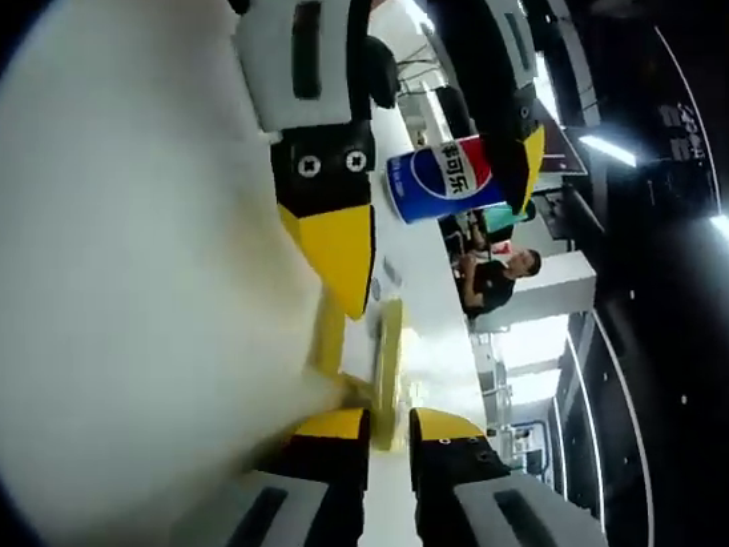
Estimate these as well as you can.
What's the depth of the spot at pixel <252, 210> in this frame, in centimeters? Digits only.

9.4

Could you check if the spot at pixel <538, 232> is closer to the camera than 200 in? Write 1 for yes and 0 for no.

1

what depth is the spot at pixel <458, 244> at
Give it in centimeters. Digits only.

206.4

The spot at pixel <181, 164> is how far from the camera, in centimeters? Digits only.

6.7

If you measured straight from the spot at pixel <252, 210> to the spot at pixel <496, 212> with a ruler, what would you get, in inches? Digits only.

63.8

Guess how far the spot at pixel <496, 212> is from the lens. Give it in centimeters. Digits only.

146.4

